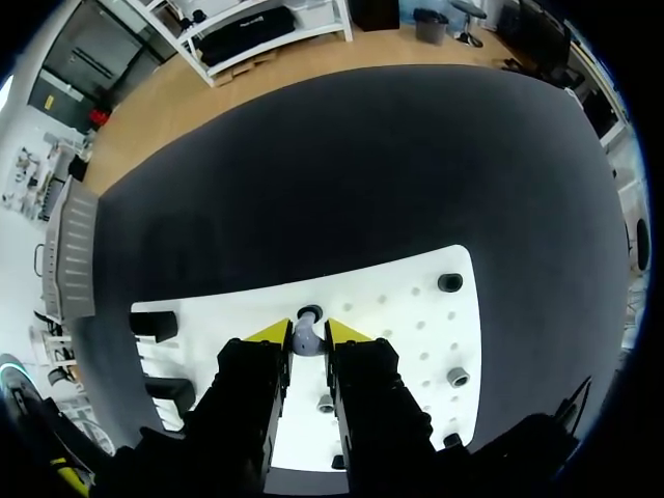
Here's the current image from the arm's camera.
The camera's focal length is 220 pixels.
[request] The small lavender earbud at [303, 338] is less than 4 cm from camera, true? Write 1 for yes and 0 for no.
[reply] 0
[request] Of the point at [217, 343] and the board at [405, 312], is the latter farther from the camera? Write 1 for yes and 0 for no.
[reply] 0
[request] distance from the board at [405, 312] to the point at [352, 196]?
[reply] Roughly 7.7 cm in a straight line.
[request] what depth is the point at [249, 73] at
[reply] Maybe 124.9 cm.
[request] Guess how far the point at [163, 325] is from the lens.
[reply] It's about 12.3 cm away.
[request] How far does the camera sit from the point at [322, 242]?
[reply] Roughly 13.5 cm.
